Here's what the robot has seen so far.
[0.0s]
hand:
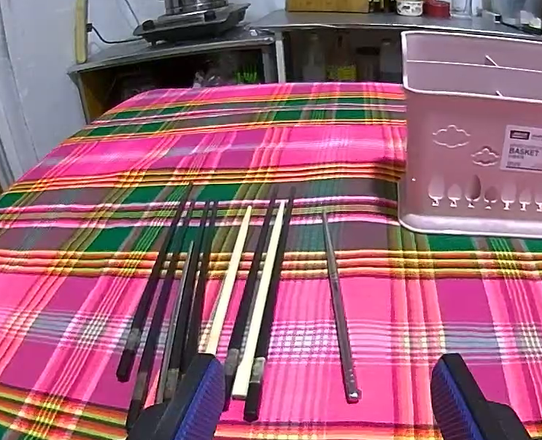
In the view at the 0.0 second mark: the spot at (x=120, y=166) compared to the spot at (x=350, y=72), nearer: The spot at (x=120, y=166).
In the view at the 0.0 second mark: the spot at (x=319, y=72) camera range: 1.62 m.
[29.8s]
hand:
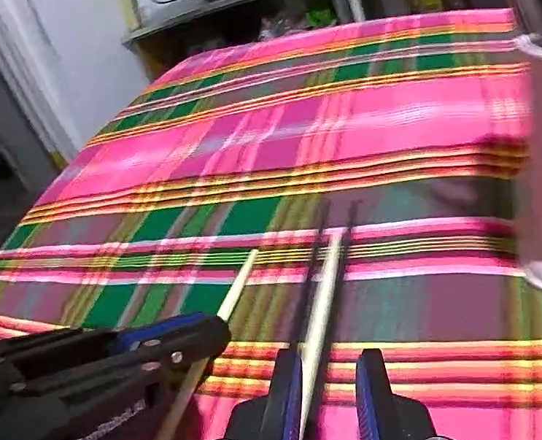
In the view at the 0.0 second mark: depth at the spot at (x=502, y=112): 0.27 m.
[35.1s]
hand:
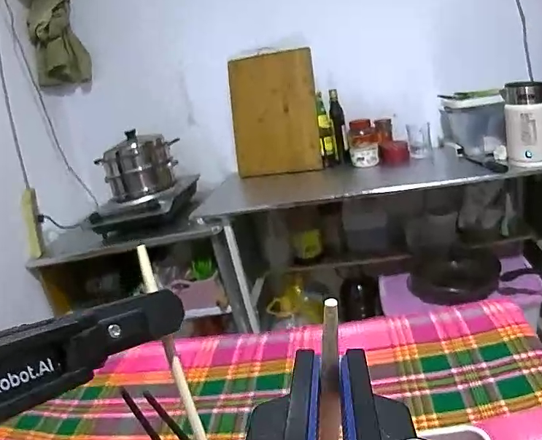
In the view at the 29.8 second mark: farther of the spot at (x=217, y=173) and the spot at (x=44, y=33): The spot at (x=44, y=33).
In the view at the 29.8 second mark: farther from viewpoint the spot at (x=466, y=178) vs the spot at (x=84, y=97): The spot at (x=84, y=97).
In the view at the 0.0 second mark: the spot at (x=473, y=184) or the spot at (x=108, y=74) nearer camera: The spot at (x=473, y=184).
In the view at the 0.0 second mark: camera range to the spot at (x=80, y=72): 1.44 m.
